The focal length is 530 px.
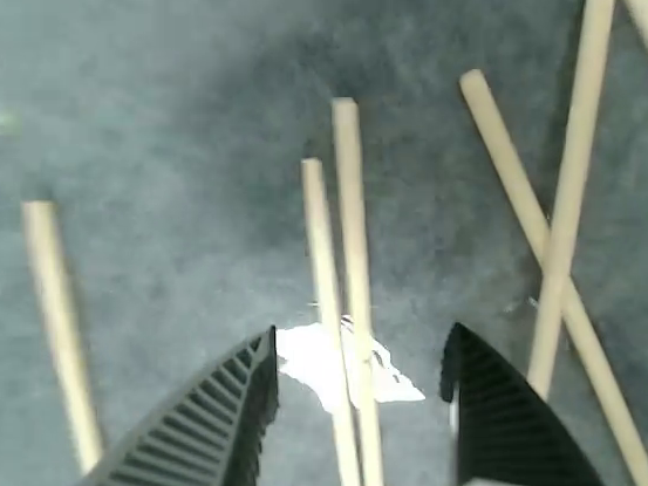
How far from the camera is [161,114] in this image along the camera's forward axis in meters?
0.137

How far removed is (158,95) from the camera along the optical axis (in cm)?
13.6

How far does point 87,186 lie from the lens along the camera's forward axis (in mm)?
143

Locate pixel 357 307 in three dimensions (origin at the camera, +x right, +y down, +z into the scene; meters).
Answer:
(0.009, 0.018, 0.147)

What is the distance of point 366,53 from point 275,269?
6.0 cm

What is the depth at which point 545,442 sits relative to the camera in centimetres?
8.5

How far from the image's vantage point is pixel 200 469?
0.273 ft

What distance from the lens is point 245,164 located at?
0.455 feet

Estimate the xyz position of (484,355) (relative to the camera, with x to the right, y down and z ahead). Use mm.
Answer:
(34, 24, 112)

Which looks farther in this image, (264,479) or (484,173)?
(264,479)

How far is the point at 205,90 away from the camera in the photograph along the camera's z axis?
0.135 meters

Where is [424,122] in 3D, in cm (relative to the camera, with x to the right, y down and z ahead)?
(2.5, -3.0, 13.4)

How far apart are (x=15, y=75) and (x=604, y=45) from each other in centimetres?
14.5

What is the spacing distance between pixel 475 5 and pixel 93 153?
103 millimetres

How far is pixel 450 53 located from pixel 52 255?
119mm

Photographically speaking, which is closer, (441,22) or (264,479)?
(441,22)

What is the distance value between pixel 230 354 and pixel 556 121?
0.316 feet

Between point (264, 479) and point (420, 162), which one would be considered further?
point (264, 479)

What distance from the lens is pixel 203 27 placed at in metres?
0.131

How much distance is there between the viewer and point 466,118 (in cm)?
13.3

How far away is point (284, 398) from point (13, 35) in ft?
0.396
